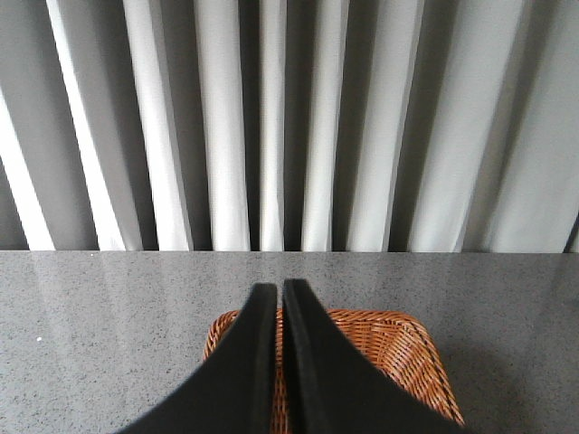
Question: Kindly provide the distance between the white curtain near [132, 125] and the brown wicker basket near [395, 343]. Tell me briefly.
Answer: Just about 47.5 centimeters.

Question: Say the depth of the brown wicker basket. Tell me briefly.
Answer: About 51.2 centimeters.

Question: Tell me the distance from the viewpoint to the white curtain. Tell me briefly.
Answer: Looks like 66.4 centimeters.

